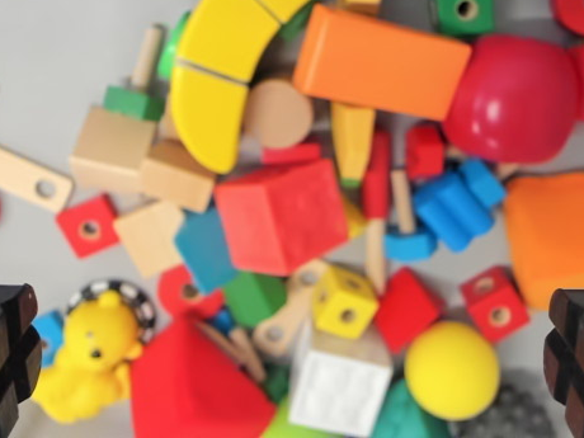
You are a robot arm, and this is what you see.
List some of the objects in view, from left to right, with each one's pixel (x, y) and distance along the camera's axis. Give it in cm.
- red cube block: [88, 227], 43.4 cm
- yellow bear toy: [89, 373], 43.4 cm
- red cube block: [183, 384], 39.7 cm
- red cube block: [276, 220], 35.8 cm
- red cube block: [310, 150], 39.0 cm
- orange rectangular block: [359, 60], 33.3 cm
- red cube block: [376, 180], 41.1 cm
- red cube block: [408, 307], 42.6 cm
- red cube block: [425, 147], 38.8 cm
- yellow ball: [452, 372], 40.9 cm
- red cube block: [494, 305], 42.4 cm
- red toy apple: [517, 98], 34.3 cm

